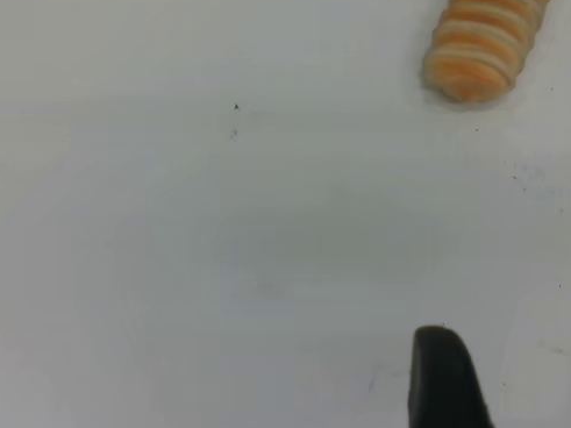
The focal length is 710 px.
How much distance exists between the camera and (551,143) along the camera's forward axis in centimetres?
45.5

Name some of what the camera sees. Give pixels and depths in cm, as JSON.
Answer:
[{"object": "bread", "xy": [491, 15], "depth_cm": 44.6}]

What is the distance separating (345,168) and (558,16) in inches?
7.61

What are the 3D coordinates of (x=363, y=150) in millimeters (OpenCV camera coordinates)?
(51, -42, 465)

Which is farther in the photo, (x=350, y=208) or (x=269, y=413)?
(x=350, y=208)

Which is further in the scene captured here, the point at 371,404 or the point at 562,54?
the point at 562,54

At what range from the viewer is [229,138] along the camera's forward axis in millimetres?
479

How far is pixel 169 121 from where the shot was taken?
1.610ft

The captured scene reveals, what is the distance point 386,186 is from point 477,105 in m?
0.087

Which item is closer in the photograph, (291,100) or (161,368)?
(161,368)

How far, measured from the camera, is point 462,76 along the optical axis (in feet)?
1.450

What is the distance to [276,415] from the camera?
38.8cm

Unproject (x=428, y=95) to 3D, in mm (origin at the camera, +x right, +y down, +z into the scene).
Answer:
(97, -80, 481)

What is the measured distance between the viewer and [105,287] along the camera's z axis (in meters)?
0.434

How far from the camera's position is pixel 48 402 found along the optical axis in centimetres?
40.3

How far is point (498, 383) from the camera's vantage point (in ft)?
1.264

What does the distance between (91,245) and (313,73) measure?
191 millimetres
